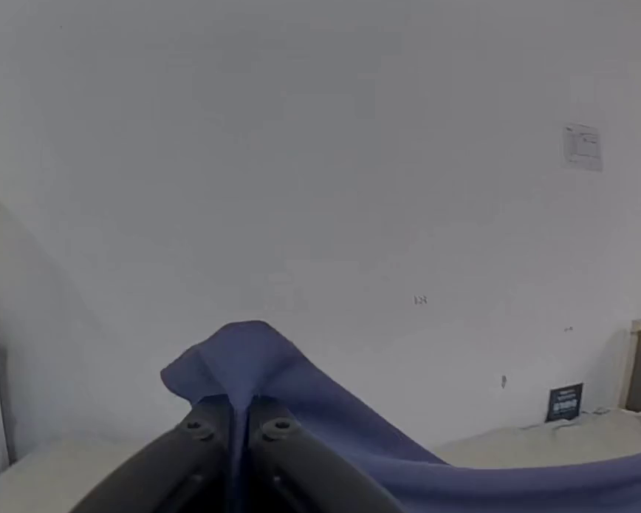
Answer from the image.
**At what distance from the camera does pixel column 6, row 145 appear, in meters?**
0.999

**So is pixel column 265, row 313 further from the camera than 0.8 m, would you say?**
yes

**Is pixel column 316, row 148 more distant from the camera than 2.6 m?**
no

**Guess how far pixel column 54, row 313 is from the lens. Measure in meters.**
1.065

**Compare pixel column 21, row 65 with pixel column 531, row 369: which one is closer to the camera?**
pixel column 21, row 65

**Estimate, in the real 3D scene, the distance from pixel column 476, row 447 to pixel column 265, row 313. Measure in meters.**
0.802

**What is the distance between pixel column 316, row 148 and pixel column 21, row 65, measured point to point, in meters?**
0.974

